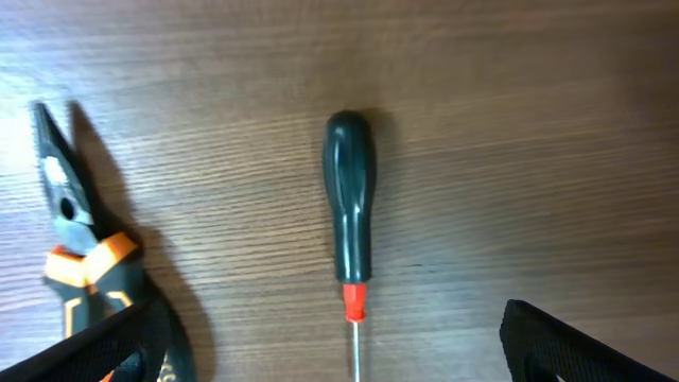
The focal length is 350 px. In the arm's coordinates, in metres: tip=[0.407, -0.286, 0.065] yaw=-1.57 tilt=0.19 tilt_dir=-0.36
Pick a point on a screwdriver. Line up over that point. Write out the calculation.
Screwdriver: at (350, 212)
Where the gripper would land: (326, 223)
Error right in the picture ≈ 0.010 m
Error up in the picture ≈ 0.011 m
Picture right, in the arm's axes = (cos(yaw), sin(yaw)) = (cos(-1.57), sin(-1.57)) = (0.001, -1.000)
Picture up, in the arm's axes = (-sin(yaw), cos(yaw)) = (1.000, 0.001)
Move = error right · picture right + error up · picture up = 0.010 · (0.001, -1.000) + 0.011 · (1.000, 0.001) = (0.011, -0.010) m
Goal = tip + move = (0.407, -0.286) + (0.011, -0.010) = (0.418, -0.296) m
Length of the move = √(0.011² + (-0.010)²) = 0.015 m
Lined up to begin with (within 0.02 m)? 0.015 < 0.02, so yes
